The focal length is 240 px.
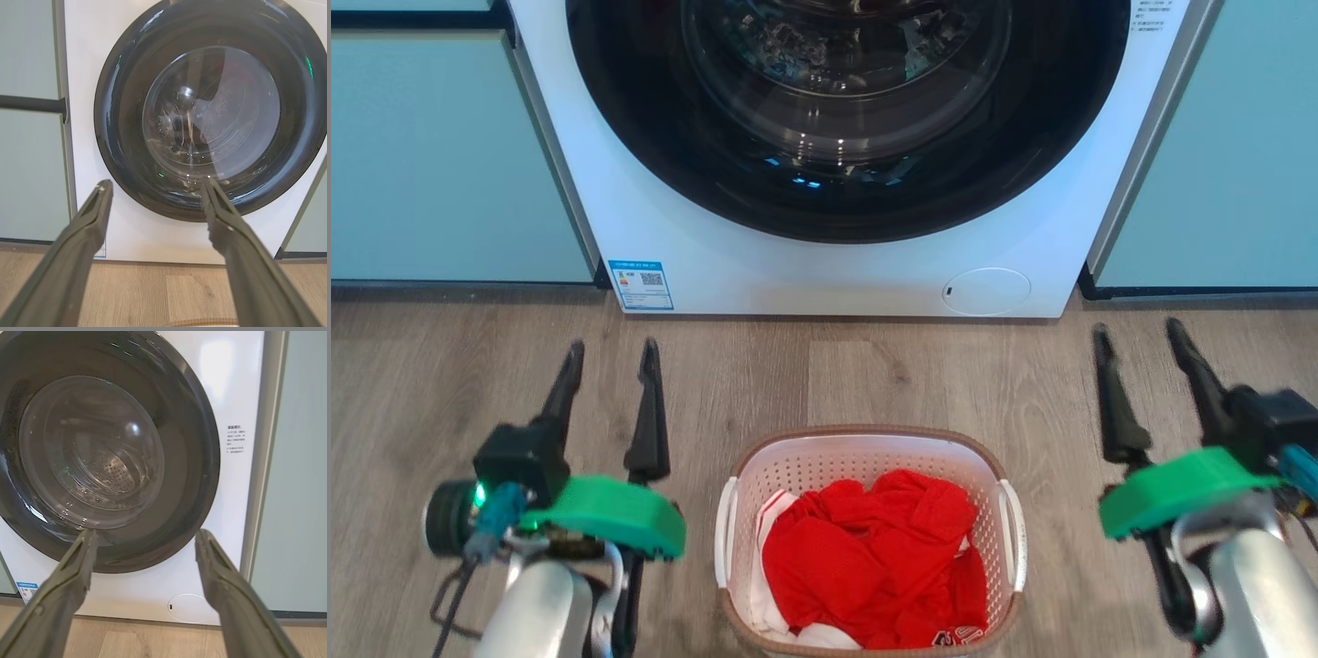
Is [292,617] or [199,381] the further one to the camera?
[292,617]

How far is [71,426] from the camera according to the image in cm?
47.6

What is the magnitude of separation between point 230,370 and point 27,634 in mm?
441

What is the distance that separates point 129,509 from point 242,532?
0.247 m

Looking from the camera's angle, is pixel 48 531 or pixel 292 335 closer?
pixel 292 335

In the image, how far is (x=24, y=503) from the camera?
525 mm

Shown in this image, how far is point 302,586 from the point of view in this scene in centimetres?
60.0

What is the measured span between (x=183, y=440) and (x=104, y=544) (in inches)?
11.47

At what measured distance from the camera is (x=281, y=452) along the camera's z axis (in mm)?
467

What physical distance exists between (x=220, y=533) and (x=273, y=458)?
0.181 meters

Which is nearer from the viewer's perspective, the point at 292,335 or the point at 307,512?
the point at 292,335

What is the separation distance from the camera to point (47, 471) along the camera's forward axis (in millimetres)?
519

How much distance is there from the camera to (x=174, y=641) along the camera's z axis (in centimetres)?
64.8

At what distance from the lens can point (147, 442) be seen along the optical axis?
466 millimetres

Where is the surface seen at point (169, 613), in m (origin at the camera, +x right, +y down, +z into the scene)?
(0.015, 0.318, 0.651)

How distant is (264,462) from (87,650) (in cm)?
63.3

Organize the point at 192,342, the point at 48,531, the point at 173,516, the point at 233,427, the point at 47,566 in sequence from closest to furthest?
the point at 192,342, the point at 233,427, the point at 173,516, the point at 48,531, the point at 47,566

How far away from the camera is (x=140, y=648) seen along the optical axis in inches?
24.78

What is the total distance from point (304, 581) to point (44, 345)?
0.720 metres

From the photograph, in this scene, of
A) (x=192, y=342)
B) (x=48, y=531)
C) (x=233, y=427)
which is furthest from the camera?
(x=48, y=531)

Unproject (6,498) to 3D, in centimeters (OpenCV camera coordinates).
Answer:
(-34.7, 0.9, 51.0)

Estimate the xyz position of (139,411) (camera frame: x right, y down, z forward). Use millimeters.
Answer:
(-44, -151, 440)

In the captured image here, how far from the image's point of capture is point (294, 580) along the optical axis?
0.593 meters
